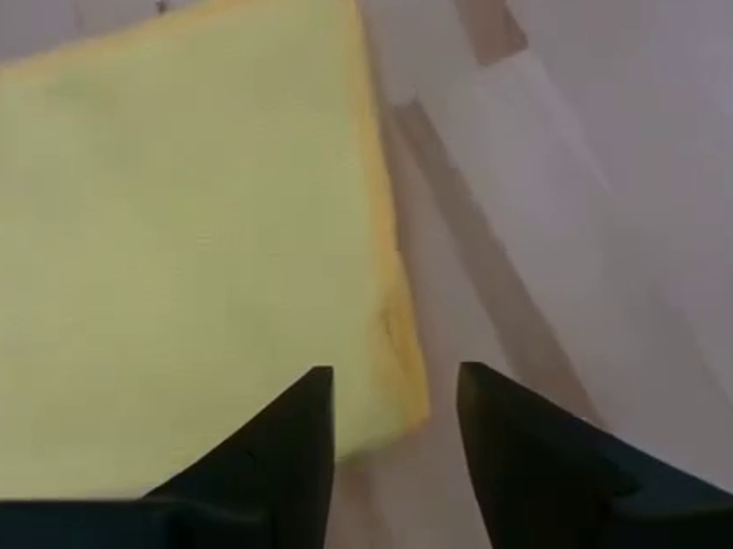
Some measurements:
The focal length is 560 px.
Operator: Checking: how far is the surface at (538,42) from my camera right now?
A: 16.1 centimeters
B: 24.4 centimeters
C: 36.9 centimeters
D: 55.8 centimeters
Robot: A
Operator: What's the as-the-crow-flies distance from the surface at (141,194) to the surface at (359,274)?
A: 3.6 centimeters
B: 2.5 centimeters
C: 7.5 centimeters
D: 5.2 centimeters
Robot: C
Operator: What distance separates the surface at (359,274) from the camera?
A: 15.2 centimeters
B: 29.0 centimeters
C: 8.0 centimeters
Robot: A
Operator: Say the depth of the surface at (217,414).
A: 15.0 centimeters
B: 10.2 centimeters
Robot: A
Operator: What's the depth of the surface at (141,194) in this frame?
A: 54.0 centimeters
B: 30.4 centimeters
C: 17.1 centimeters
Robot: C
